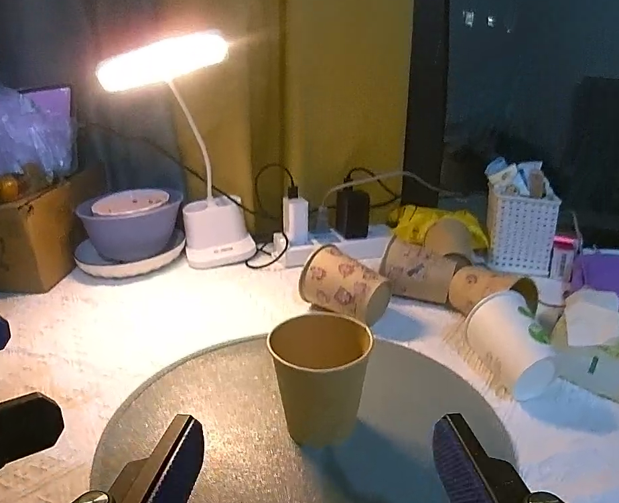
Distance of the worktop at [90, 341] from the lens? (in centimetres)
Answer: Roughly 39.4 cm.
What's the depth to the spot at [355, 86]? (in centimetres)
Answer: Roughly 55.4 cm.
